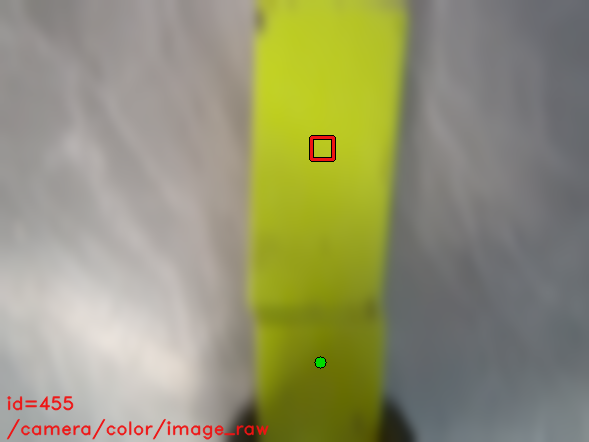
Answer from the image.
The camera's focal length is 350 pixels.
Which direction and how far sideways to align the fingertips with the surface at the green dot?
left 0.1 centimeters
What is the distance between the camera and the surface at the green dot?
8.1 centimeters
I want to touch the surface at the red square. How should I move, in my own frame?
left 0.0 centimeters, up 6.7 centimeters, forward 1.1 centimeters
